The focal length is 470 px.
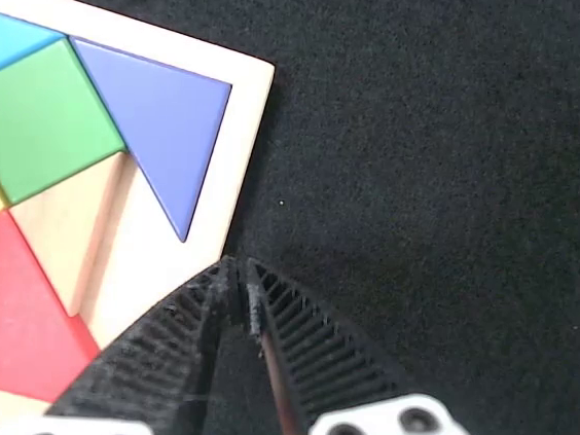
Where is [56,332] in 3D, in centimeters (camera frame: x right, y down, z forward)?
(-6.7, 3.3, 13.4)

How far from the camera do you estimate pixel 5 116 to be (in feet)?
0.43

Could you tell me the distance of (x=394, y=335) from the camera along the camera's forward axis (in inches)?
5.86

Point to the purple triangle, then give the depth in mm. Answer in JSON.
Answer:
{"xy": [164, 125], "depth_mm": 137}

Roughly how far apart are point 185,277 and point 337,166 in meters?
0.06

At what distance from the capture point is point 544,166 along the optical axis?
0.15 meters

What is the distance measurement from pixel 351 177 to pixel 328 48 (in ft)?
0.14

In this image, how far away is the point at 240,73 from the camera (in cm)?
13.9

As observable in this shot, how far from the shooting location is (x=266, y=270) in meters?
0.12

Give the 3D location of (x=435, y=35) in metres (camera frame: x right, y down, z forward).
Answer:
(0.047, -0.059, 0.151)

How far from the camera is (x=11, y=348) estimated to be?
0.437ft

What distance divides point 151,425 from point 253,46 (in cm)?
11.2

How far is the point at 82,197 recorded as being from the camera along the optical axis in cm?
13.5

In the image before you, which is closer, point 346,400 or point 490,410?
point 346,400

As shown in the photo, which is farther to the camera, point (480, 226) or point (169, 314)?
point (480, 226)

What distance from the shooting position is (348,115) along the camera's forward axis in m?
0.15

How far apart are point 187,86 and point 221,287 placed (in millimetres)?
62
